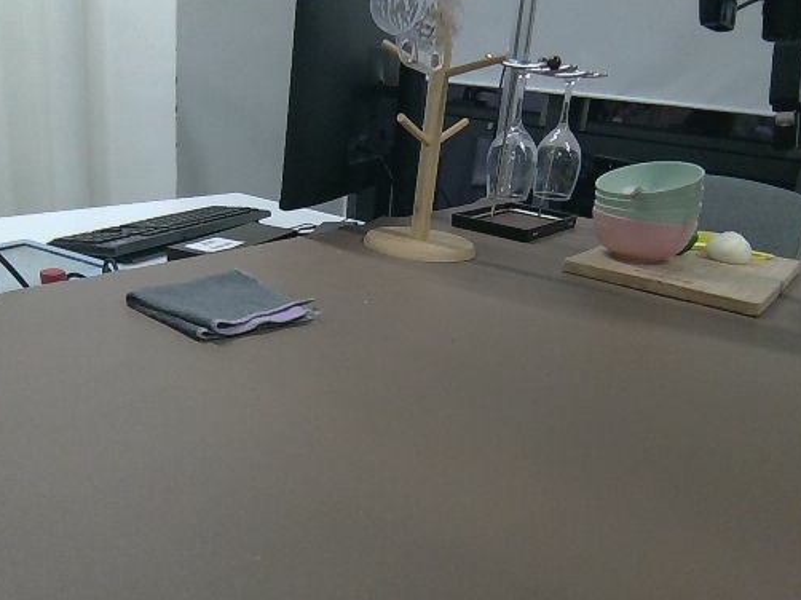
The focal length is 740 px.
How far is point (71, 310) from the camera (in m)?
0.627
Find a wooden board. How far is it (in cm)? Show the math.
Location: (745, 289)
Opposite edges: (565, 270), (784, 288)
Apparent size = sqrt((784 - 565)^2 + (288 - 270)^2) = 220 px
Actual size ≈ 27.1 cm
Distance = focal length * actual size / apparent size = 740 * 27.1 / 220 = 91.2 cm
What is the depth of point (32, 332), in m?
0.569
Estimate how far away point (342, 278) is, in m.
0.804
